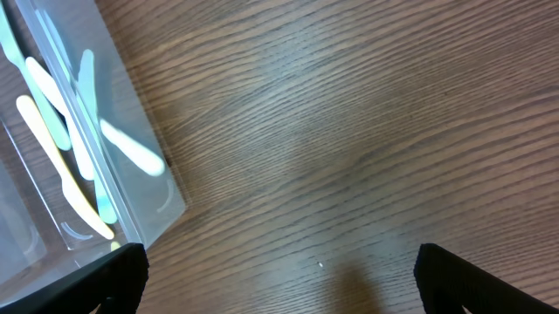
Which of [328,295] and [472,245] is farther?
[328,295]

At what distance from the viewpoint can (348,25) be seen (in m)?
0.24

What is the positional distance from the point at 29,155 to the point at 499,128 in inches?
18.62

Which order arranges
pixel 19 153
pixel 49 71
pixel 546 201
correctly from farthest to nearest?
pixel 19 153 > pixel 49 71 > pixel 546 201

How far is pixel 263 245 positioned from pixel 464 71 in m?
0.24

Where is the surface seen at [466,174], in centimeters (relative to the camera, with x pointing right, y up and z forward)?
(16.8, -1.7, 24.9)

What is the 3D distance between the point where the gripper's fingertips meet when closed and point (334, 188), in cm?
18.2

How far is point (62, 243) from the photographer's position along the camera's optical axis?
327mm

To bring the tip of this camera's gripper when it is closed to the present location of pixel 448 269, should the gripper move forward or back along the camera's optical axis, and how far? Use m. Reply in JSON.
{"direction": "back", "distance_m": 0.018}

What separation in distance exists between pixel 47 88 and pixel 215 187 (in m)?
0.20

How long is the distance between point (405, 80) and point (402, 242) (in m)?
0.15

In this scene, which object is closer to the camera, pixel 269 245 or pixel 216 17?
pixel 216 17

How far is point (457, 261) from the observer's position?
0.08 metres

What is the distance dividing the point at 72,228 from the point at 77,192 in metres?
0.05

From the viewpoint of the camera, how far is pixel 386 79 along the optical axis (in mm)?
246

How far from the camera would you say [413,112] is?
247mm

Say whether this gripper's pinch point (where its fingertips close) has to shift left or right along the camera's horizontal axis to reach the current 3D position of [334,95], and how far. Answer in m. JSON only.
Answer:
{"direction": "right", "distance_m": 0.052}

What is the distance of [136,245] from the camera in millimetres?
90

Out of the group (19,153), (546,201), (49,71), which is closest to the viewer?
(546,201)

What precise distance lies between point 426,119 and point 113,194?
1.022 feet

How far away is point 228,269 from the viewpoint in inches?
11.81

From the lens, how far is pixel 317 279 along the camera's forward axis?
11.26 inches

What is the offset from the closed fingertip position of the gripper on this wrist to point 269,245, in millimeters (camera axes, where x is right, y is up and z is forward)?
(-7, -56, 193)

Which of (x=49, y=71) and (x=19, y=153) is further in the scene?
(x=19, y=153)

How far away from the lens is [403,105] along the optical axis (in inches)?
9.74

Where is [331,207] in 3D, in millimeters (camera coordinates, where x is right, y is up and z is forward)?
(52, -49, 272)

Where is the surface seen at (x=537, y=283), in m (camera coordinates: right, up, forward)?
(0.235, -0.115, 0.254)
